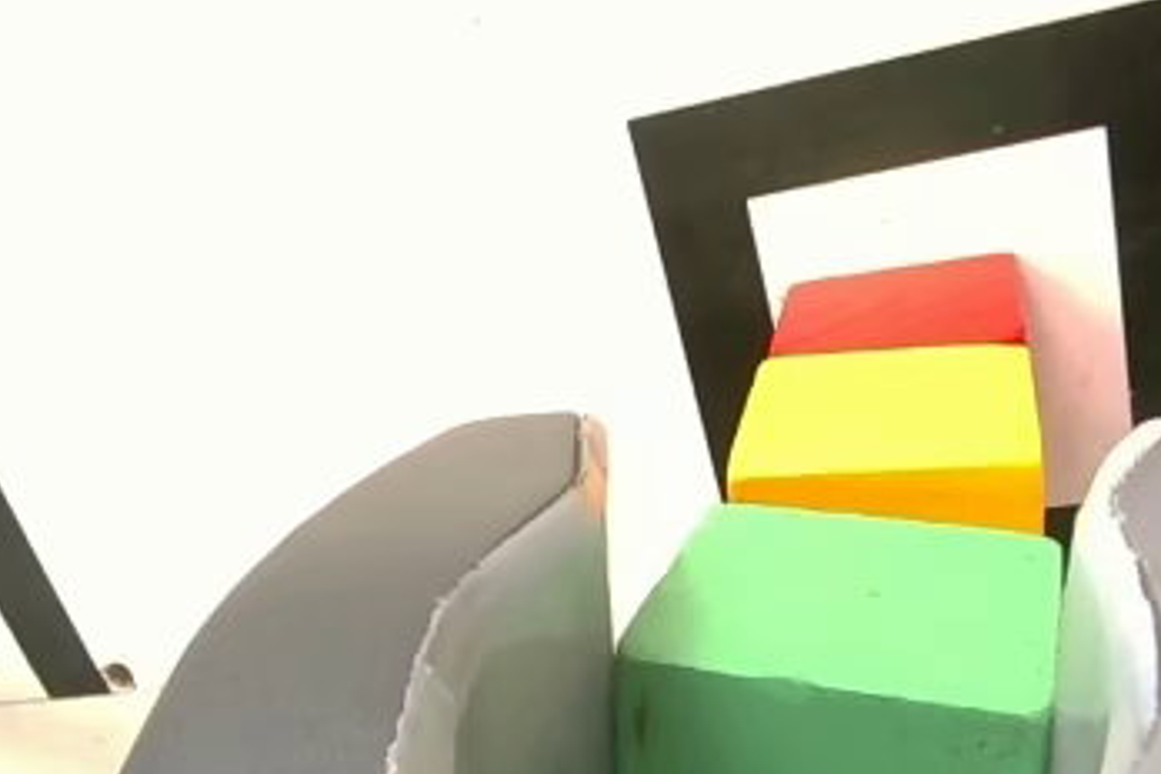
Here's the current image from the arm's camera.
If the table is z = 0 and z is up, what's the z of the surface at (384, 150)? 0.000 m.
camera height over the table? 0.234 m.
